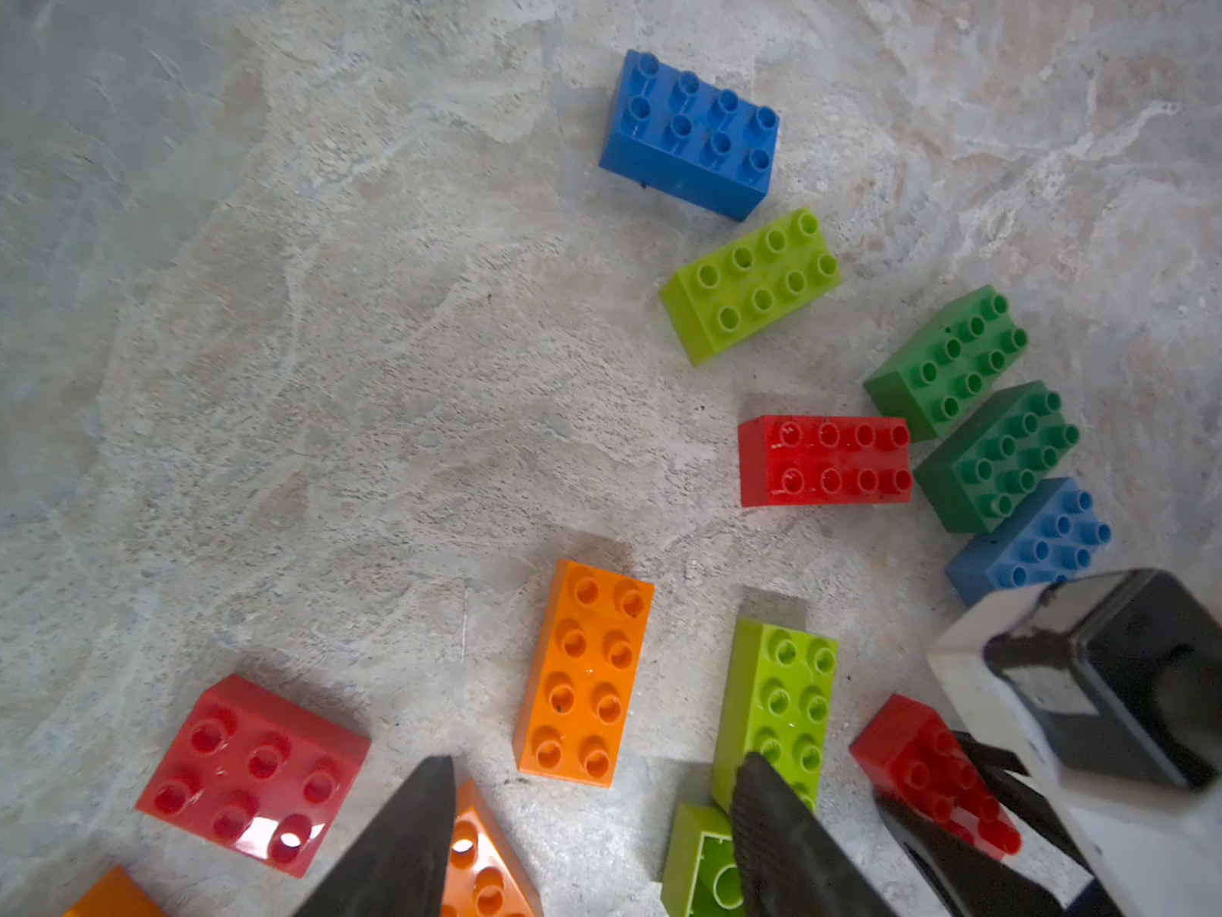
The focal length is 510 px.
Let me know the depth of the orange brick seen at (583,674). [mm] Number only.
161
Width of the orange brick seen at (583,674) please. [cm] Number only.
3.3
